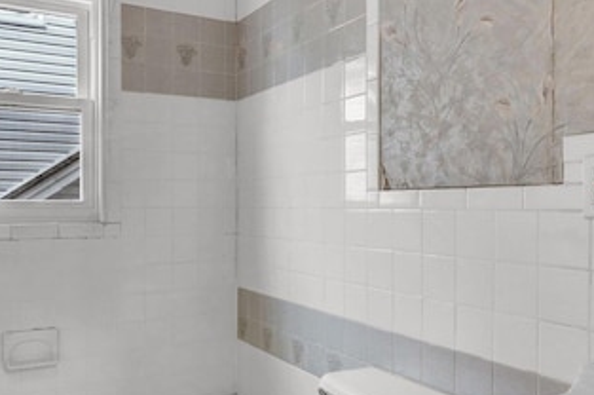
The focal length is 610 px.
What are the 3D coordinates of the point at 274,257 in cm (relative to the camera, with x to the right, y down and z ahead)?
(-9, 23, 238)

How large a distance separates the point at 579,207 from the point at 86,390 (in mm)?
1937

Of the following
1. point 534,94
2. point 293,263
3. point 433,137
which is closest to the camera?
point 534,94

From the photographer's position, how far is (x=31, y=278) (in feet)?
7.47

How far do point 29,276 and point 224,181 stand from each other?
34.0 inches

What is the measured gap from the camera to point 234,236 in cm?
269

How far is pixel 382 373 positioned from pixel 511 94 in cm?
82

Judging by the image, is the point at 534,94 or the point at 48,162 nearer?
the point at 534,94

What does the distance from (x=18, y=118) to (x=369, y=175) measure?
141 cm

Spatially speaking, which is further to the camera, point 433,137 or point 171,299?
point 171,299

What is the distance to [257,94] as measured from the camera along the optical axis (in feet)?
8.27

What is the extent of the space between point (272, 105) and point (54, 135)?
864 millimetres

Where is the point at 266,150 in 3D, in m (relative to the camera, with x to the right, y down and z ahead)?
(-0.12, -0.19, 2.44)

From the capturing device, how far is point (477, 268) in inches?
56.4

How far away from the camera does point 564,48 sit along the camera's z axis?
1.24 m

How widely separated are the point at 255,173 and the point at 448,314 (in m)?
1.21

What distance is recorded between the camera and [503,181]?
1.37m

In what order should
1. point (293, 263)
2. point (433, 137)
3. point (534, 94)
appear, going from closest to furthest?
point (534, 94), point (433, 137), point (293, 263)

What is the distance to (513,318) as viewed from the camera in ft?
4.40

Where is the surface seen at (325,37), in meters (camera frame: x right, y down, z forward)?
(0.10, -0.54, 2.04)

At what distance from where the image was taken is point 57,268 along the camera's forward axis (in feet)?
7.62

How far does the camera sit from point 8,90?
2.31m

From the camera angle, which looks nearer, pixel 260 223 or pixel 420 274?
pixel 420 274
